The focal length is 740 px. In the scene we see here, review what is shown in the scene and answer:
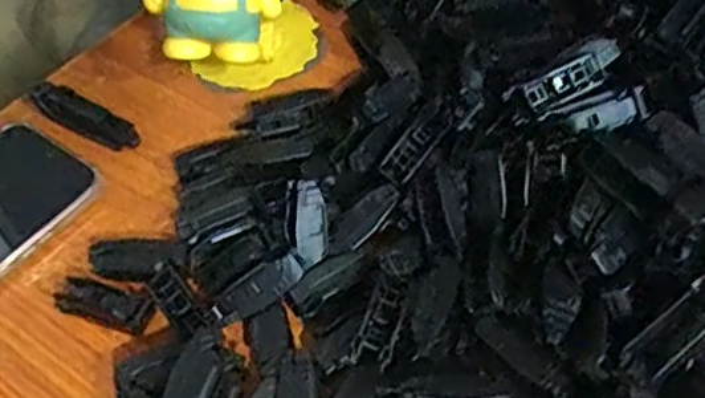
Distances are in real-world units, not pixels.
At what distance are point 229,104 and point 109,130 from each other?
7.3 centimetres

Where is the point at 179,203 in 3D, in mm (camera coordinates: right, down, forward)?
(-94, 3, 406)

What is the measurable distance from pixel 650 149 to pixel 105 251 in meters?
0.268

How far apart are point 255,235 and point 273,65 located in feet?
0.519

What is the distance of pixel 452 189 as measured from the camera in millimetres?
368

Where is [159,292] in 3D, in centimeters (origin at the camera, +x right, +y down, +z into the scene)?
(-9.4, 4.6, 36.4)

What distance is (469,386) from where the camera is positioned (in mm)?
313

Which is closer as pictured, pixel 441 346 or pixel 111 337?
pixel 441 346

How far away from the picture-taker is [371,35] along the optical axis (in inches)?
18.50

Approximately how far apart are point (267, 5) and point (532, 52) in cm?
14.4

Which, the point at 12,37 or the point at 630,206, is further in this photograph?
the point at 12,37

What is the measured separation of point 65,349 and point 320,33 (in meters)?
0.264

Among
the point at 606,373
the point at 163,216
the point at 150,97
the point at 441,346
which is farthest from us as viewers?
the point at 150,97

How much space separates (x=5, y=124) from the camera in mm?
447

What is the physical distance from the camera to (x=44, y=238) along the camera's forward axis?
390 millimetres

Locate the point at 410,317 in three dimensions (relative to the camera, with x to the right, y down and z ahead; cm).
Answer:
(2.6, 5.3, 33.3)

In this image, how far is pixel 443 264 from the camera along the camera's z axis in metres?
0.351

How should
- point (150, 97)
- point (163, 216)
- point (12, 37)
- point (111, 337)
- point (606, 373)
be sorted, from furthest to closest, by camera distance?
point (12, 37) → point (150, 97) → point (163, 216) → point (111, 337) → point (606, 373)

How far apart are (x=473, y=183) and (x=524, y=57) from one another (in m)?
0.080

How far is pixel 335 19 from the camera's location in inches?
20.26

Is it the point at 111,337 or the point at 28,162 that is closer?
the point at 111,337

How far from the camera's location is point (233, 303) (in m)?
0.350

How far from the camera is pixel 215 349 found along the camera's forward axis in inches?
12.65
